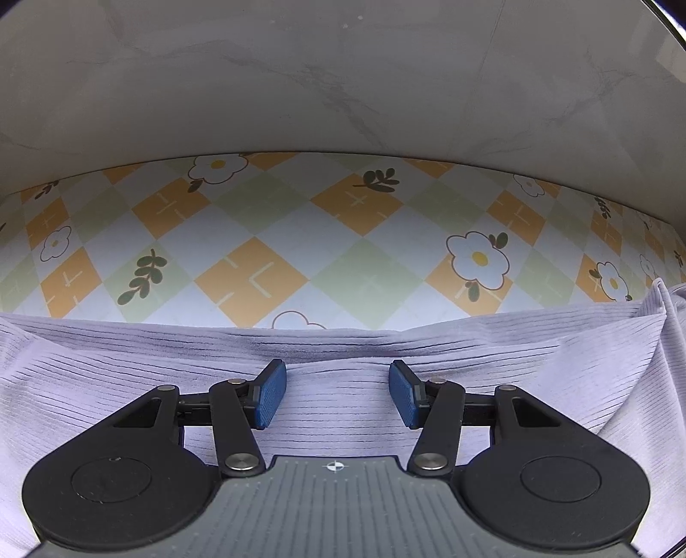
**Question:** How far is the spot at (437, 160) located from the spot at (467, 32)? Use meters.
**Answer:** Straight line: 0.136 meters.

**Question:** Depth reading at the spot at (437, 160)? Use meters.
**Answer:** 0.291 meters from the camera.

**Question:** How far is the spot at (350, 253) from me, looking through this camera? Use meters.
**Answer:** Close to 0.220 meters.

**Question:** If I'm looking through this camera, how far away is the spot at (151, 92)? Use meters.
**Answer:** The depth is 0.196 meters.

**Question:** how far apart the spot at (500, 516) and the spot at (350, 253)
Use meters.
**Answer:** Looks like 0.191 meters.

